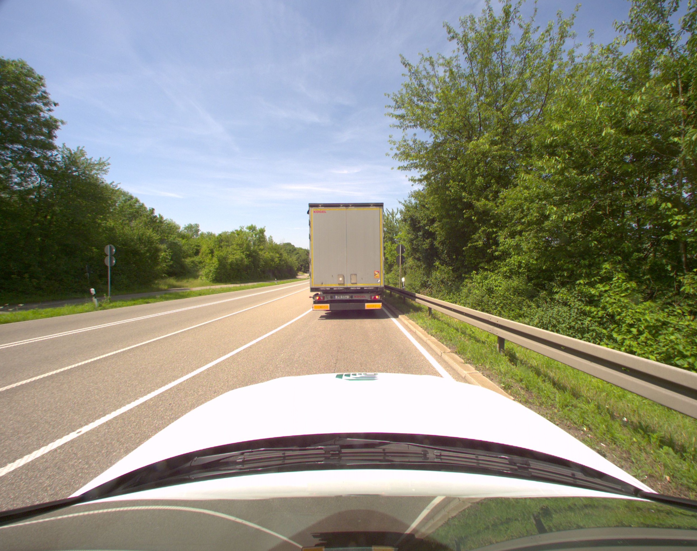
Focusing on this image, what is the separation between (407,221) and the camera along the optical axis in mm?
16212

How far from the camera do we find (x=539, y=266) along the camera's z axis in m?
7.09

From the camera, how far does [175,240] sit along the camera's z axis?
146 feet

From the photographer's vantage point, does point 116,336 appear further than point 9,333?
No

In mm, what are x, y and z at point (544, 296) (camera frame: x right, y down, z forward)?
(4685, 541, 6393)

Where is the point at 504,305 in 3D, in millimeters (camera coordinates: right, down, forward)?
(4681, 967, 8072)

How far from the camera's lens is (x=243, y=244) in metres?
55.5

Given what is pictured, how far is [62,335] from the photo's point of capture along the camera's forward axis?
22.9 feet

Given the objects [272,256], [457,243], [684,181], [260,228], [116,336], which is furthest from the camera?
[272,256]

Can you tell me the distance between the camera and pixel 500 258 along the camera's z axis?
32.2ft

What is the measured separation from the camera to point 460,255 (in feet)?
49.1

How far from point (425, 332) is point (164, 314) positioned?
10.6 meters

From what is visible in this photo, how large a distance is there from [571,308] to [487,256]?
5.71 m

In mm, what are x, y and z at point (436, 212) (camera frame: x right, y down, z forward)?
(3879, -2829, 12249)

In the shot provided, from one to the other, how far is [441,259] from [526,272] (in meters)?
8.20

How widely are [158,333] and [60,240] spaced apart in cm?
1984

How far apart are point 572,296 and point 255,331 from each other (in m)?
7.68

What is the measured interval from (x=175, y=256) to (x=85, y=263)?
23.6 metres

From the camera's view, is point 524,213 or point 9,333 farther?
point 9,333

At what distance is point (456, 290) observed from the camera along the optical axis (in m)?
12.6

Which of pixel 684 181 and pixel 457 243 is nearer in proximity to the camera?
pixel 684 181

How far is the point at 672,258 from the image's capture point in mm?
5012

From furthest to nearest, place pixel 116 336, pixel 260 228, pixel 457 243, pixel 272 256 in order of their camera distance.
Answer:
pixel 272 256 → pixel 260 228 → pixel 457 243 → pixel 116 336
